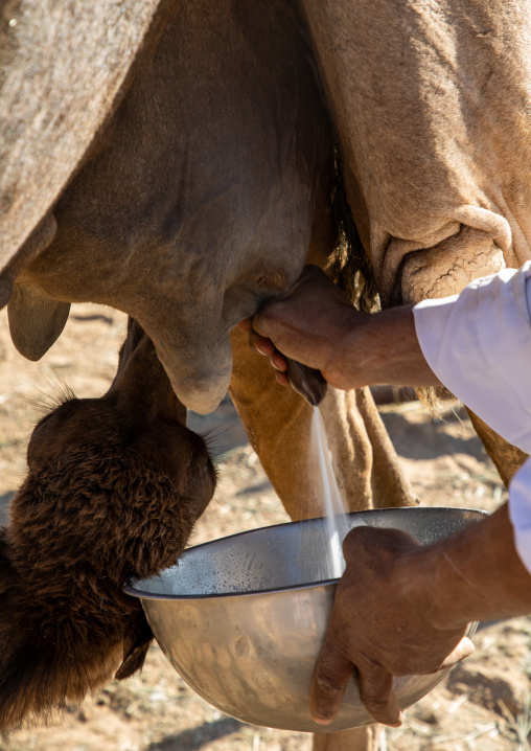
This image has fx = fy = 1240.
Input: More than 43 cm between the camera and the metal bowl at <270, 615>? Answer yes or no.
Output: yes
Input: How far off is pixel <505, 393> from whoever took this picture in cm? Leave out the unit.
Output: 93.4
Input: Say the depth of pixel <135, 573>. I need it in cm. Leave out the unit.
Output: 105.6
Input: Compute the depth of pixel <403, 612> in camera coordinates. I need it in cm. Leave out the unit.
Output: 90.9
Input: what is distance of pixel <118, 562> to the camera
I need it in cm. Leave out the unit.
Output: 104.5
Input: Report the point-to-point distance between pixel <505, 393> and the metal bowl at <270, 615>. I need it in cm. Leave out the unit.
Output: 25.6
